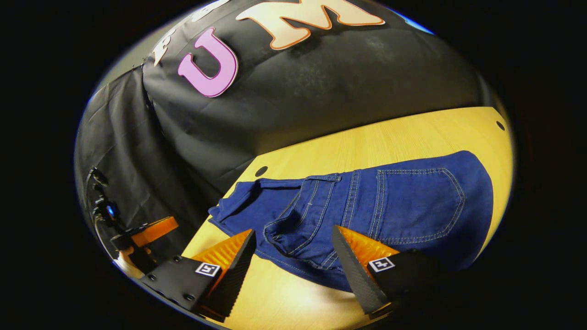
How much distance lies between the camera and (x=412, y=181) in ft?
0.501

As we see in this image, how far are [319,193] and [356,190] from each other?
0.061 m

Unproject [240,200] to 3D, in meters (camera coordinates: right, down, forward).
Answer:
(-0.132, 0.089, 0.348)

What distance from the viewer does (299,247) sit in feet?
0.551

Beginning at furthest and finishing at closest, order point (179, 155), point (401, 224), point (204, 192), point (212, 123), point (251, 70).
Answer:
point (204, 192) → point (179, 155) → point (212, 123) → point (251, 70) → point (401, 224)

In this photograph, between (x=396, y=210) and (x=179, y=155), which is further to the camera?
(x=179, y=155)

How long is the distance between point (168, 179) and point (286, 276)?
0.797m

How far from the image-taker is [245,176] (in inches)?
19.56

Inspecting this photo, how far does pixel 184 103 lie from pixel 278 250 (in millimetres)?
682

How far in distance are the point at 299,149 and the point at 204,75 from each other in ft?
1.529

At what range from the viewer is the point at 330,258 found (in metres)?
0.136

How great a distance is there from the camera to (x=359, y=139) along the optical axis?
345 millimetres

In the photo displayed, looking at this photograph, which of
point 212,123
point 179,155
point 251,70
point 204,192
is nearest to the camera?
point 251,70

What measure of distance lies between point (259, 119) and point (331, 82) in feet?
0.866

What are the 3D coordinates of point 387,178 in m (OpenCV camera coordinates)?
(0.139, 0.014, 0.183)

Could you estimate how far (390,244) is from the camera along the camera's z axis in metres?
0.112

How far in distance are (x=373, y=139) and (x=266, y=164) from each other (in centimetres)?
34.4

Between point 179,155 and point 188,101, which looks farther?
point 179,155

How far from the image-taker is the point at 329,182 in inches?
9.50

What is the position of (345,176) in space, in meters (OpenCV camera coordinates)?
(0.087, 0.014, 0.233)

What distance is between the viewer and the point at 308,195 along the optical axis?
0.799 feet

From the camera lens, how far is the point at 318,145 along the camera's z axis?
42.3 cm

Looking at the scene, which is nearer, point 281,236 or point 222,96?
point 281,236
